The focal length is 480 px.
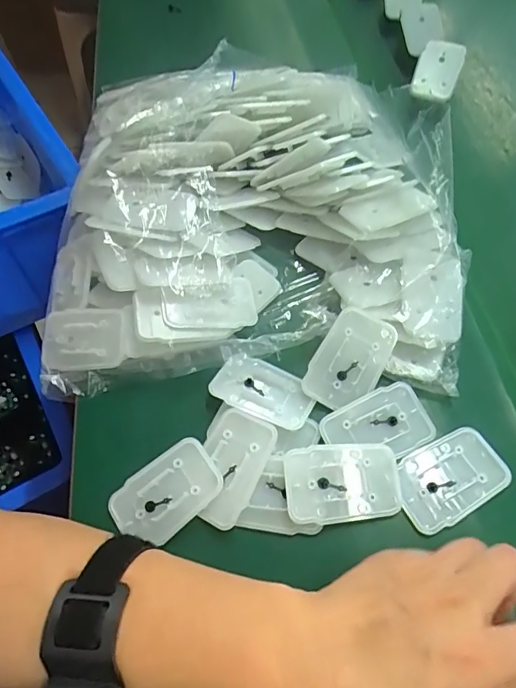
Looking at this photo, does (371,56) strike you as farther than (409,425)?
Yes

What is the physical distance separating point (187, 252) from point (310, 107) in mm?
158

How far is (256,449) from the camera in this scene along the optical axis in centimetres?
29.9

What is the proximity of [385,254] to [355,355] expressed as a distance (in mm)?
80

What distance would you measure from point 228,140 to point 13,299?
10.41 inches

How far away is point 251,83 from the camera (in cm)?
38.6

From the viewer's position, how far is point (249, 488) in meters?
0.291

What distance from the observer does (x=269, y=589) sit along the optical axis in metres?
0.227

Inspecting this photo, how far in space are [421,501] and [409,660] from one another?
0.103m

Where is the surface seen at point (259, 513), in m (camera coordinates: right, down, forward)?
(0.001, 0.102, 0.288)

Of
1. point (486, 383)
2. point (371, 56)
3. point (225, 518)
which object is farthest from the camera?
point (371, 56)

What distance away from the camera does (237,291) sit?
355 mm

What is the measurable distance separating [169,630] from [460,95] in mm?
497

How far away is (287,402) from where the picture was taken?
0.323 meters

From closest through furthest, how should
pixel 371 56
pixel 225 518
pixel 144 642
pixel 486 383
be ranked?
pixel 144 642 < pixel 225 518 < pixel 486 383 < pixel 371 56

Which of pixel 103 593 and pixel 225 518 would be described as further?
pixel 225 518

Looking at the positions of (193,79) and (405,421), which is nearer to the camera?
(405,421)

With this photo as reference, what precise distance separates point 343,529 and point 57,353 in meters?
0.228

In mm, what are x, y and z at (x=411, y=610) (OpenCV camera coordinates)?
(69, 120, 216)

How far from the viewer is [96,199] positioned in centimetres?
37.5

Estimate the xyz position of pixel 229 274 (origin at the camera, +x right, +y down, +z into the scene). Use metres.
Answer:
(-0.021, -0.051, 0.351)

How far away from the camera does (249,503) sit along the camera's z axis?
11.39 inches

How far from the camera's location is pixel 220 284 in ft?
1.132
